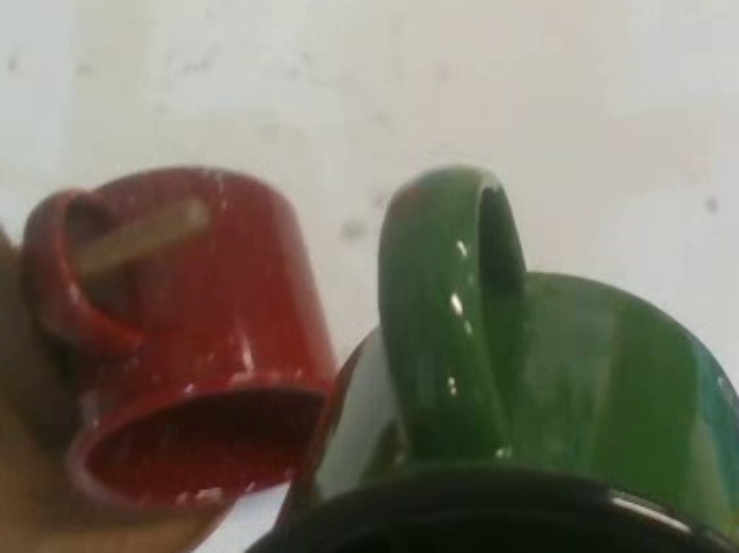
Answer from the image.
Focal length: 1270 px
<question>Distance of the wooden peg seen at (146, 235) from the lens, in meters? Digits only.</question>
<answer>0.372</answer>
<question>What is the real-world size of the red mug at its longest, in meters? Digits only.</question>
<answer>0.126</answer>
<question>Hey, how wide's the red mug, in meters? Digits only.</question>
<answer>0.081</answer>
<question>How far does the red mug lie from the point of view of this shot, in meters? Digits only.</question>
<answer>0.398</answer>
